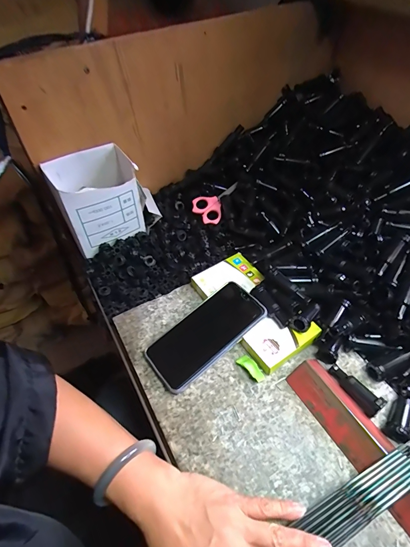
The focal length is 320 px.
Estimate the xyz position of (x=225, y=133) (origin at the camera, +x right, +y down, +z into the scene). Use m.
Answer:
(0.041, -0.282, 0.639)

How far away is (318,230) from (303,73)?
384 millimetres

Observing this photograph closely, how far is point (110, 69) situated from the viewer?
43.9 centimetres

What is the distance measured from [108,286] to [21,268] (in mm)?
680

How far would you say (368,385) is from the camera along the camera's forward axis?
385mm

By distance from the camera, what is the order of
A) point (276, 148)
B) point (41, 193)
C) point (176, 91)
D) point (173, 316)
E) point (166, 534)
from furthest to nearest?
1. point (41, 193)
2. point (276, 148)
3. point (176, 91)
4. point (173, 316)
5. point (166, 534)

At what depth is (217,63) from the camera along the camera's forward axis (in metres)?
0.524

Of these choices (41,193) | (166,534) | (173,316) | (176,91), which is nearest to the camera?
(166,534)

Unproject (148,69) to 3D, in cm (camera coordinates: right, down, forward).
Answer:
(-8.2, -29.7, 46.1)

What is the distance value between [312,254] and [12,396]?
40.4 cm

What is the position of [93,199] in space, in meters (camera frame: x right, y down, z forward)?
(-0.166, -0.110, 0.469)

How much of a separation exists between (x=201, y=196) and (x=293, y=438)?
1.368ft

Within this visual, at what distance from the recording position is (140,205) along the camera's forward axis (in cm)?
53.3

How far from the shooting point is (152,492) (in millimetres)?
288

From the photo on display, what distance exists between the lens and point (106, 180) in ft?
1.794

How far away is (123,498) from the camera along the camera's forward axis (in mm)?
286

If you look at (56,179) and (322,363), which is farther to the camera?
(56,179)

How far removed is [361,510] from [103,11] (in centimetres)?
63.1

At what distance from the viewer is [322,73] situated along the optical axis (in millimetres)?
661

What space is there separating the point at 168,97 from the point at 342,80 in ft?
1.225

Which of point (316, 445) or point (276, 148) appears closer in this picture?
point (316, 445)

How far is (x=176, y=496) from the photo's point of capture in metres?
0.289
